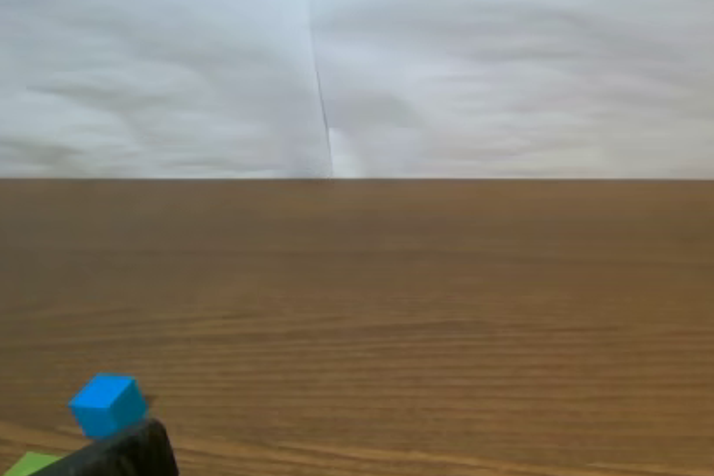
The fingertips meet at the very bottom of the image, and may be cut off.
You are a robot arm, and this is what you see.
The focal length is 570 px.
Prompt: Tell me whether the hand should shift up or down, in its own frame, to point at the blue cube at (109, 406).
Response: down

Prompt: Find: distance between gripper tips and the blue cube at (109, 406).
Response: 31 centimetres

